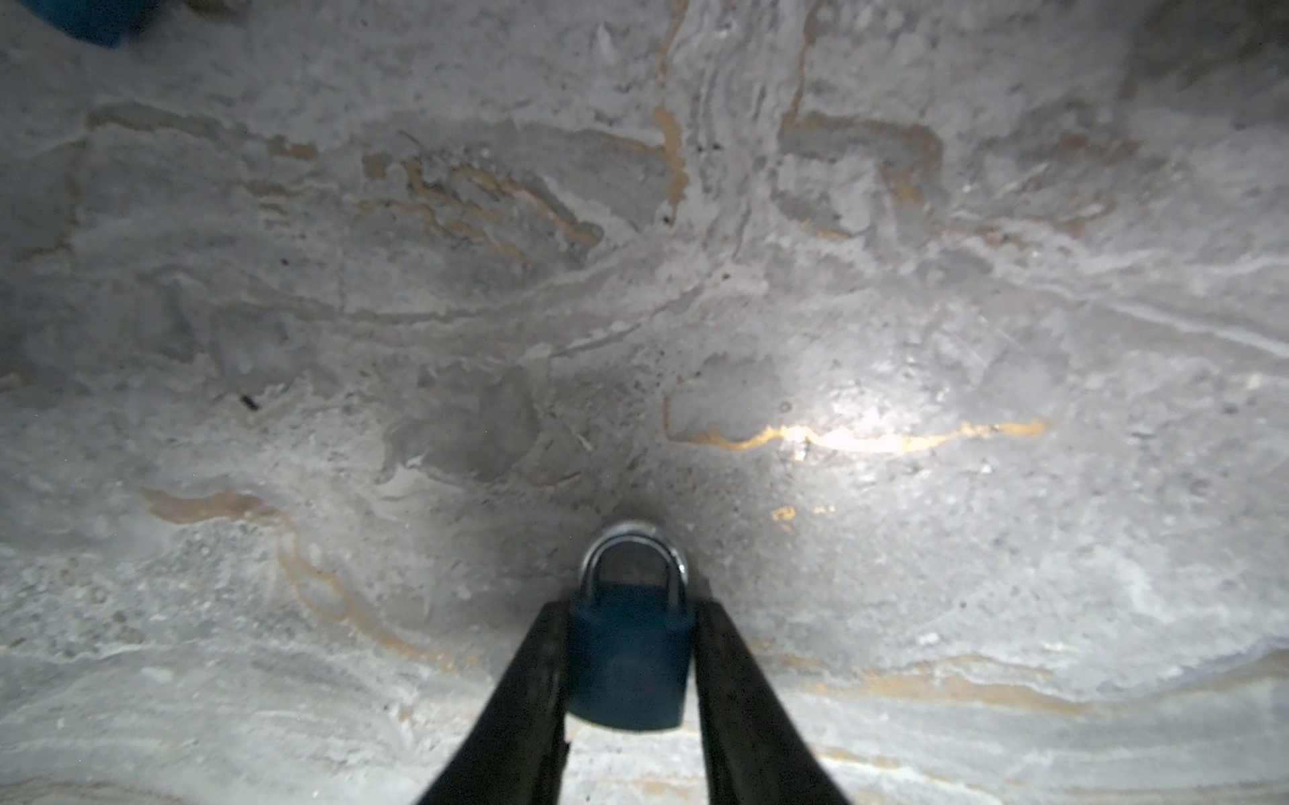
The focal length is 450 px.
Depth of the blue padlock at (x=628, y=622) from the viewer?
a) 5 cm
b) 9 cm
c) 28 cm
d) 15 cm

b)

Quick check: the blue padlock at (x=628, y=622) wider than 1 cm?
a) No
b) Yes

b)

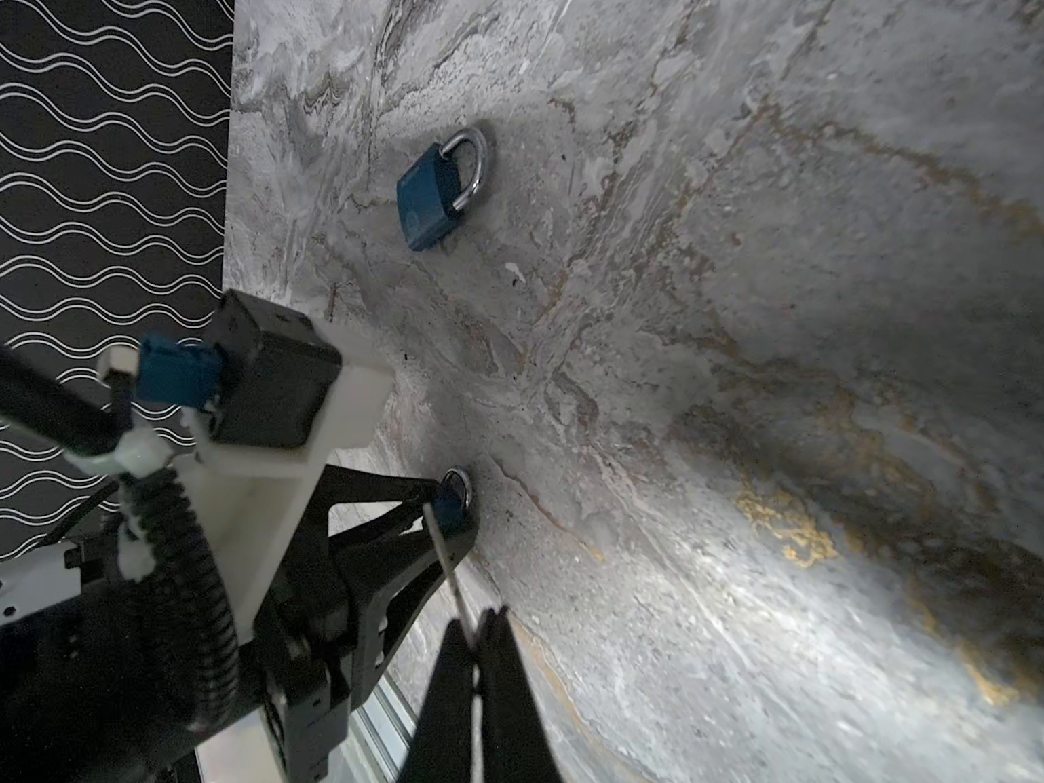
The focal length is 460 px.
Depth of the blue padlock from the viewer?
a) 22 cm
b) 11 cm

a)

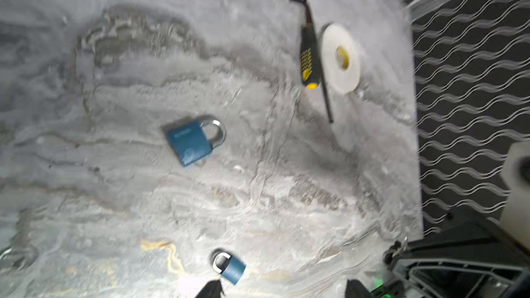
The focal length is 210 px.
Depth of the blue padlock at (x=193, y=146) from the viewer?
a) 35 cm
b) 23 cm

b)

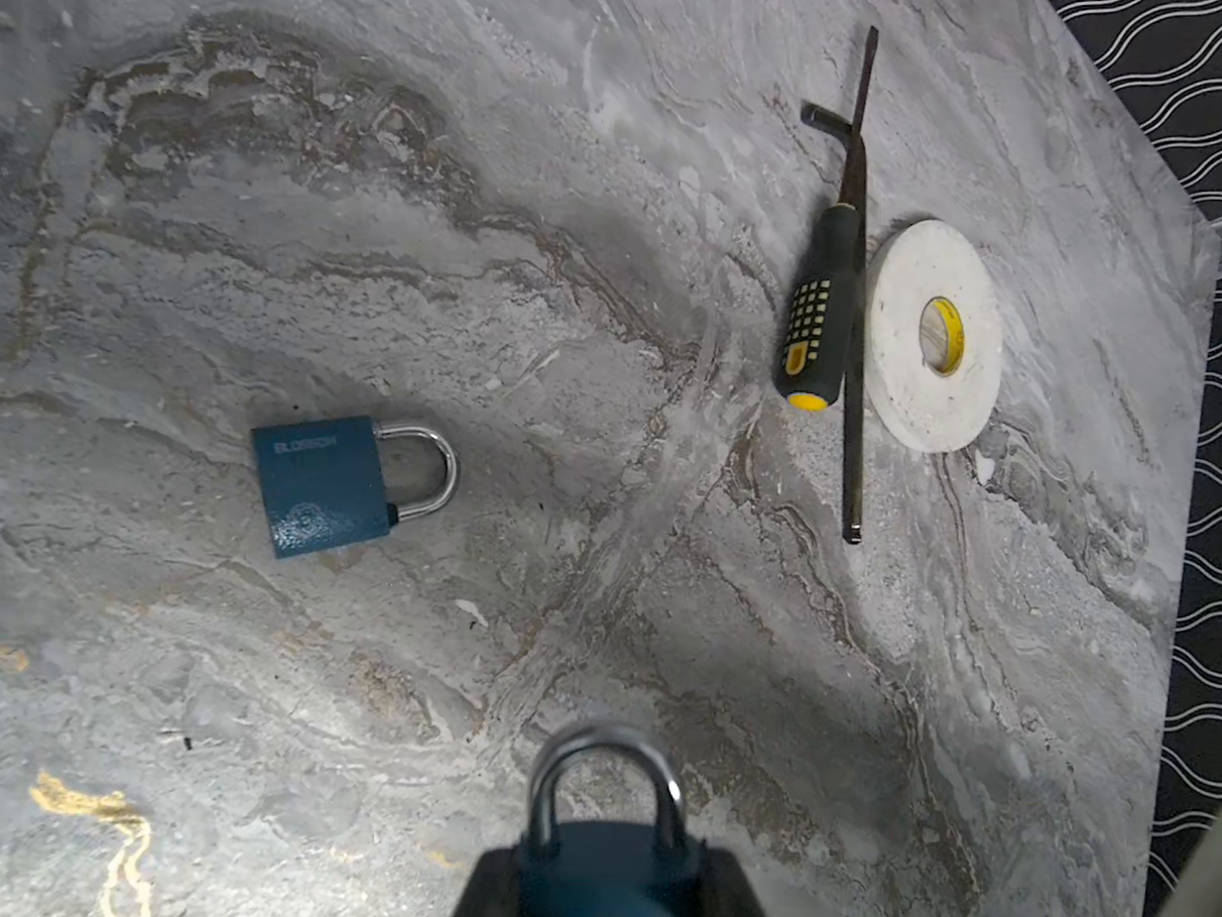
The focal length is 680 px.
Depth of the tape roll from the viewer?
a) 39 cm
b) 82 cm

a)

